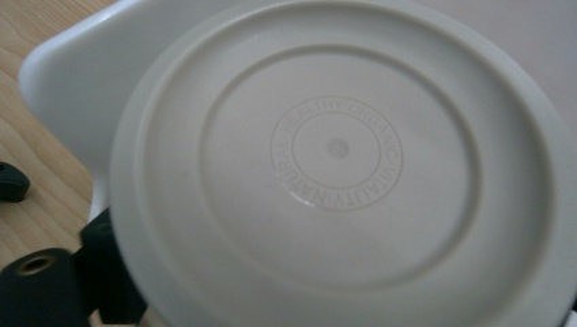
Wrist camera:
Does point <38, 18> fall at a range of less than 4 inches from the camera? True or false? False
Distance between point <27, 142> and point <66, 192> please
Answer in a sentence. They're about 1.7 inches apart.
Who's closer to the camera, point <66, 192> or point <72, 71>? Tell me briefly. Point <72, 71>, by the look of it.
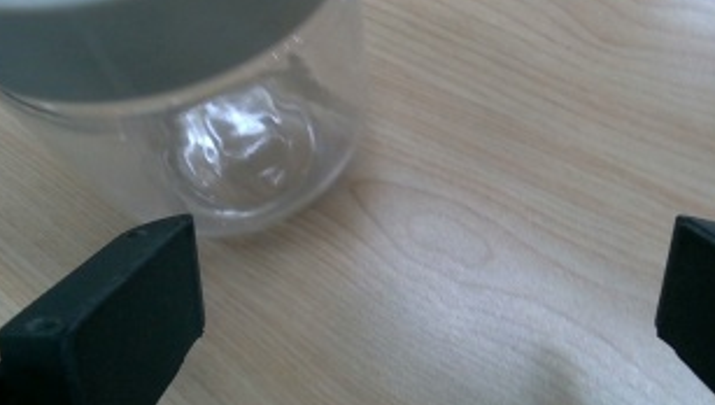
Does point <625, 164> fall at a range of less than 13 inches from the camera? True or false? True
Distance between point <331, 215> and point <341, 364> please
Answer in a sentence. They're about 1.7 inches apart.
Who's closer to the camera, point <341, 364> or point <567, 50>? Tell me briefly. Point <341, 364>, by the look of it.
